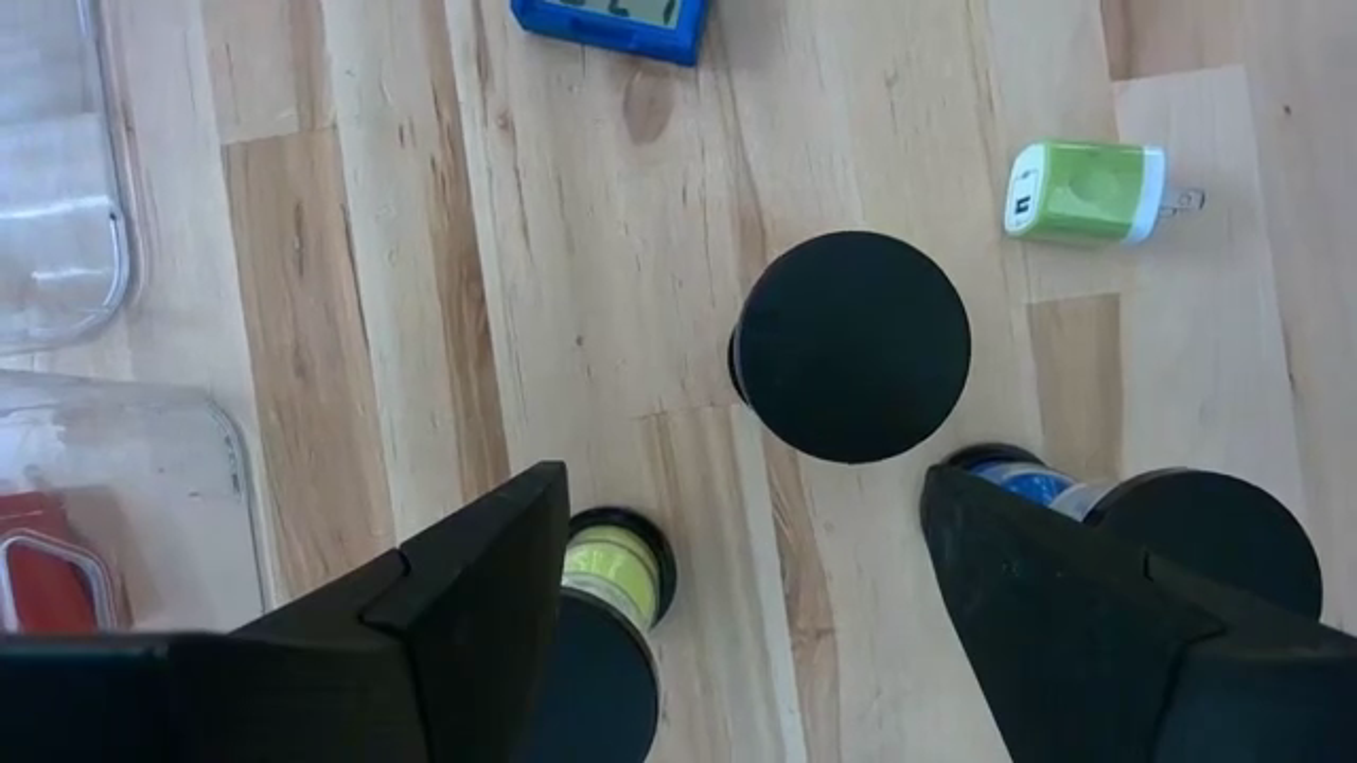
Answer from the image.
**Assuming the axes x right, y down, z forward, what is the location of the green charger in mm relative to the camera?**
(119, -58, 203)

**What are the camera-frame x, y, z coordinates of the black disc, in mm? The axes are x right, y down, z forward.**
(33, -8, 136)

